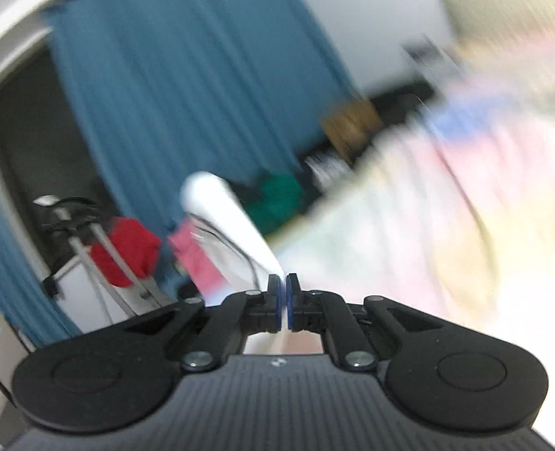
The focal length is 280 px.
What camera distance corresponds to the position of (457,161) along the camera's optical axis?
0.42m

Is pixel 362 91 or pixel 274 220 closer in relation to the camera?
pixel 274 220

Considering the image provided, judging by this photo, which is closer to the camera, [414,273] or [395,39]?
[414,273]

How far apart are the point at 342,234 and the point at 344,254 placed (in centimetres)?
5.4

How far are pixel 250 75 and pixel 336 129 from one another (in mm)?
596

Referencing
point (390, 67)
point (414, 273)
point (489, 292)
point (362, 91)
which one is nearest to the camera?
point (489, 292)

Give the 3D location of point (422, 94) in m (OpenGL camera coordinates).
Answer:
(0.713, 0.641, -1.108)

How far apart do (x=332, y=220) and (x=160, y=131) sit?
1240 millimetres

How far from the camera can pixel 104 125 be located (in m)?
1.24

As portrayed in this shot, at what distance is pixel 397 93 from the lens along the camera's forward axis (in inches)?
47.75

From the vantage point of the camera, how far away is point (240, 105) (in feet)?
4.81

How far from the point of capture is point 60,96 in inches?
47.79

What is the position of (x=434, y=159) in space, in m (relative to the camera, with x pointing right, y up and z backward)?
(0.306, 0.128, -0.466)

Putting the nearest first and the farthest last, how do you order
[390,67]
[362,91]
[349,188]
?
[349,188], [390,67], [362,91]

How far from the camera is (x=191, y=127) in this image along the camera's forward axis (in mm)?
1419

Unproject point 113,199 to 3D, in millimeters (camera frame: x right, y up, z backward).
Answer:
(-951, 144, -1395)

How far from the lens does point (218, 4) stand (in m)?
1.29

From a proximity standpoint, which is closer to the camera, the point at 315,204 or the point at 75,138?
the point at 315,204

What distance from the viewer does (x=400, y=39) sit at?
1080 mm

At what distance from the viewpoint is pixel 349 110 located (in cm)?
129.6

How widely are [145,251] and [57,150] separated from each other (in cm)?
99.4

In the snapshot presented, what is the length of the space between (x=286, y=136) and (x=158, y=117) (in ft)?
2.44

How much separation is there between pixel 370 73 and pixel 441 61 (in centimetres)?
54.7
